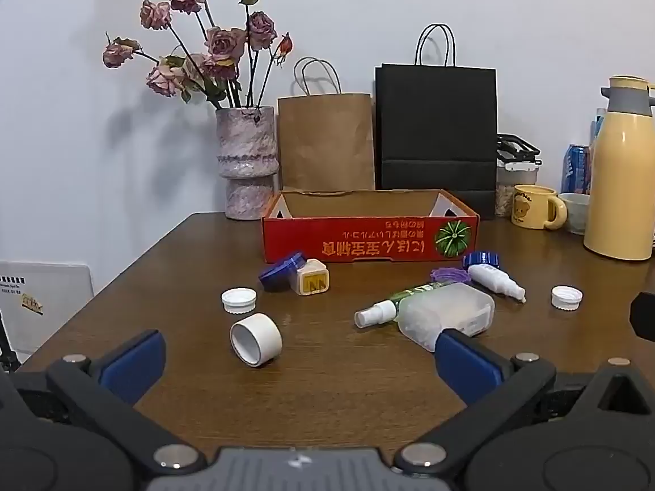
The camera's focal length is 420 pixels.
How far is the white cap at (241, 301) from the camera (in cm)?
49.4
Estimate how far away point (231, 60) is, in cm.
73.6
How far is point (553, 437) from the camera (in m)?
0.057
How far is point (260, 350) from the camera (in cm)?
35.7
